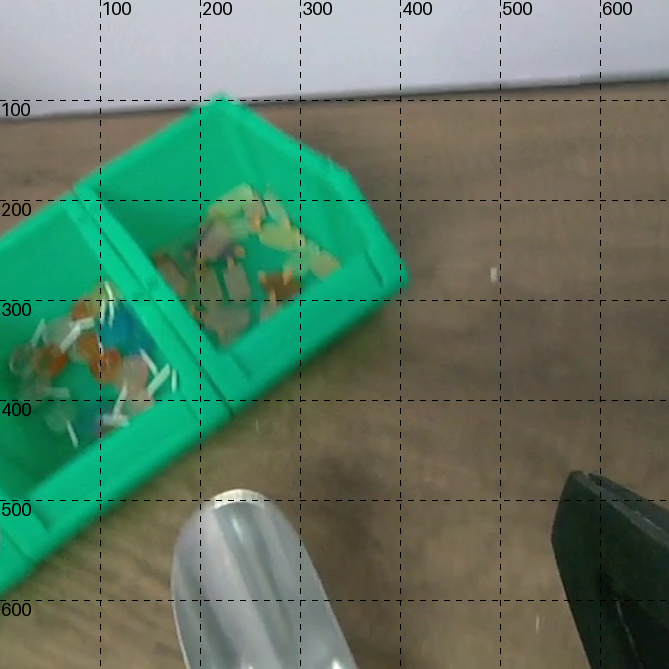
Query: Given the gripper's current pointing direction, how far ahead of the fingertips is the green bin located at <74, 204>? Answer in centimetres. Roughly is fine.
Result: 30 cm
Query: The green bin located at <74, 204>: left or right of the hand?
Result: left
